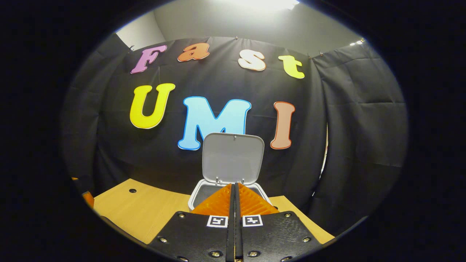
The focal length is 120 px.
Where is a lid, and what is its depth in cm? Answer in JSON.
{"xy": [232, 150], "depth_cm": 34.2}
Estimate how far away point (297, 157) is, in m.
0.64
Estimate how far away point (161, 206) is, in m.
0.39
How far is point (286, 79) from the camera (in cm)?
61.8
